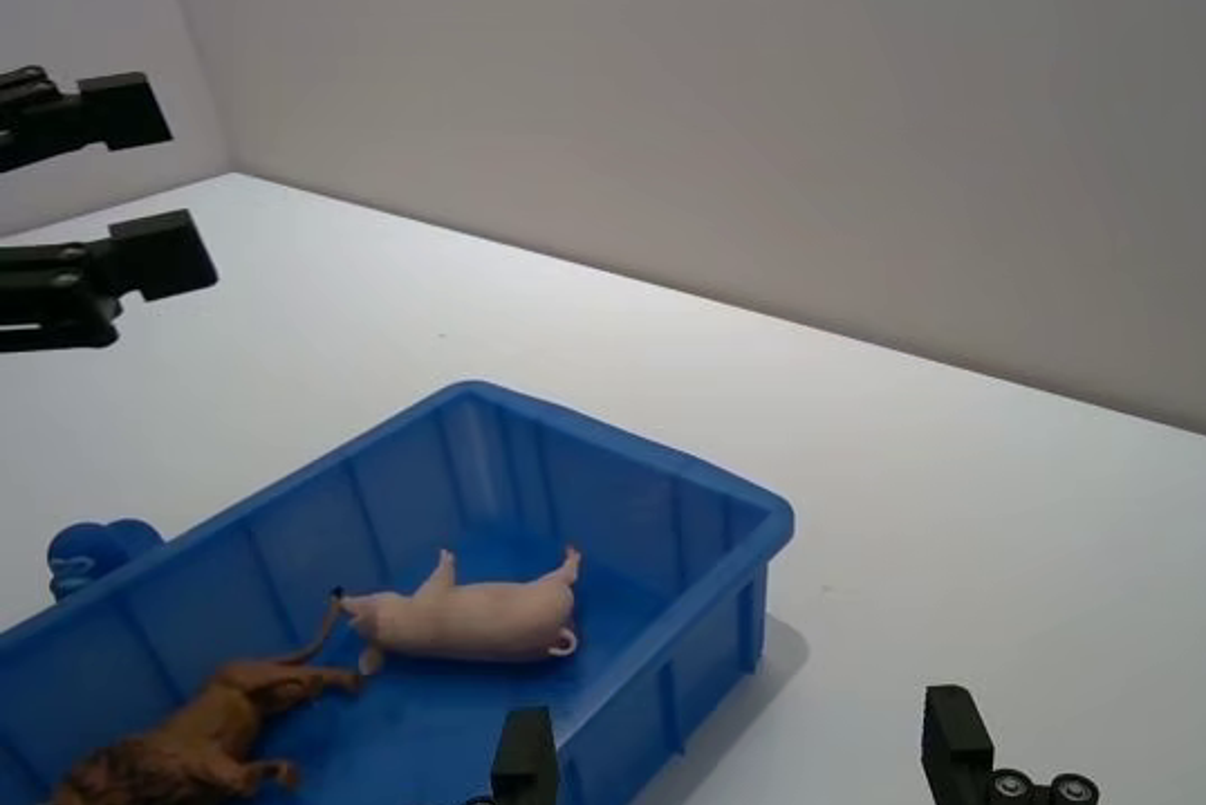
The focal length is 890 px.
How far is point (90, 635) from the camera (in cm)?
29.0
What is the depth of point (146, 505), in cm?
45.1
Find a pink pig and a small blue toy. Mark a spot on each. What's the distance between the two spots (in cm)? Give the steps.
Pink pig: pixel (489, 620), depth ≈ 34.4 cm
Small blue toy: pixel (86, 550), depth ≈ 35.8 cm
Gap across the image ≈ 17.1 cm
Depth gap = 35.8 − 34.4 = 1.4 cm
Total distance = √(gap across the image² + depth gap²) = √(17.1² + 1.4²) = 17.2 cm
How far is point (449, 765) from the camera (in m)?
0.320
